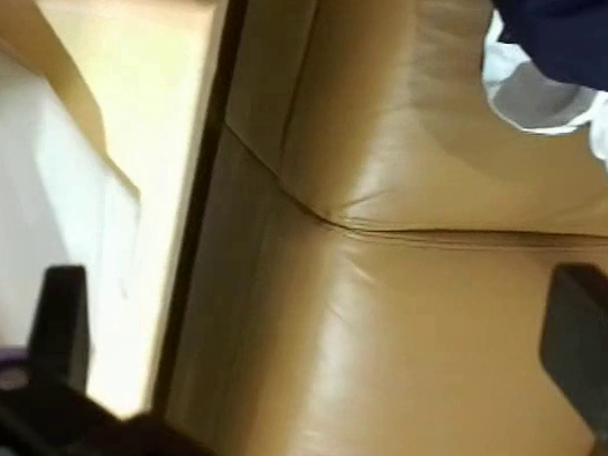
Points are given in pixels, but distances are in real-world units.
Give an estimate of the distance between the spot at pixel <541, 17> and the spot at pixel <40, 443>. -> approximately 632 mm
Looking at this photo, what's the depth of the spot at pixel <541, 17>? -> approximately 667 mm
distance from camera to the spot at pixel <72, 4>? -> approximately 689 mm
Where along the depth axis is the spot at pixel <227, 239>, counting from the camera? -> approximately 1117 mm
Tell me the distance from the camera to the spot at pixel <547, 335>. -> approximately 172 mm
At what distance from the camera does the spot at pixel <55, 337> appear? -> approximately 125 mm
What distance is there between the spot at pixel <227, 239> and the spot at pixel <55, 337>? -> approximately 993 mm
